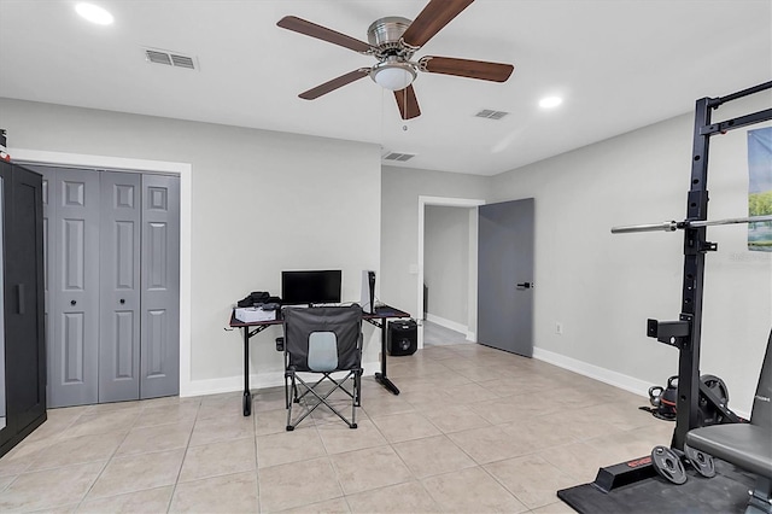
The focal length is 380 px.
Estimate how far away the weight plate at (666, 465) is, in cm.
230.3
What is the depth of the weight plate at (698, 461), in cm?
237.5
